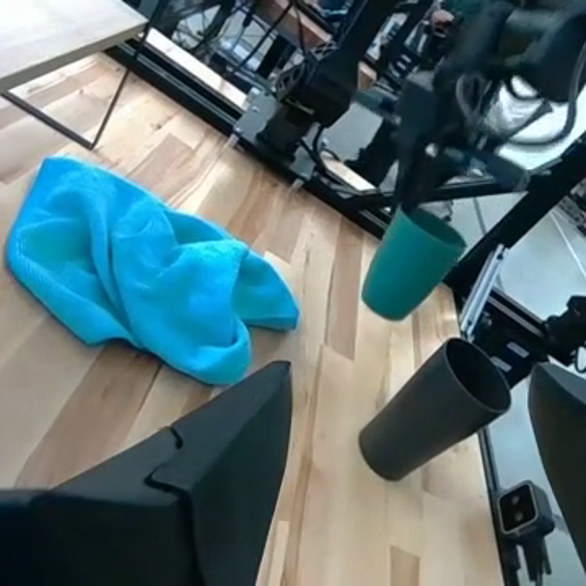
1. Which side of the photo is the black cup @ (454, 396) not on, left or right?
Left
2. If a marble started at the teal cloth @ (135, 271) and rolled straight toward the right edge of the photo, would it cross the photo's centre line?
Yes
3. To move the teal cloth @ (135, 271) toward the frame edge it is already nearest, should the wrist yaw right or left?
Right
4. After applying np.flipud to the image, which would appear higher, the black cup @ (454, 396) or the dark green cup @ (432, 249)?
The black cup
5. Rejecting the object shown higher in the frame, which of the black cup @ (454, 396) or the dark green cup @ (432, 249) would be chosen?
The black cup
